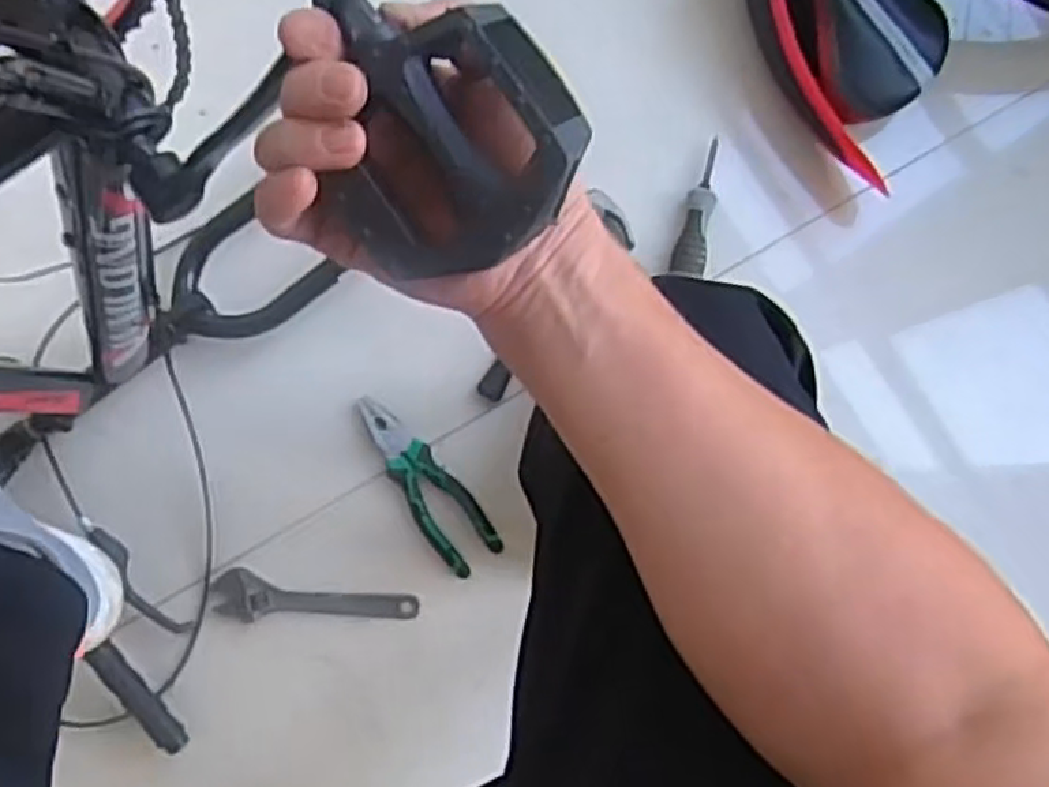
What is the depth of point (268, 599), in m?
0.906
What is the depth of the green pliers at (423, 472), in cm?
91.9
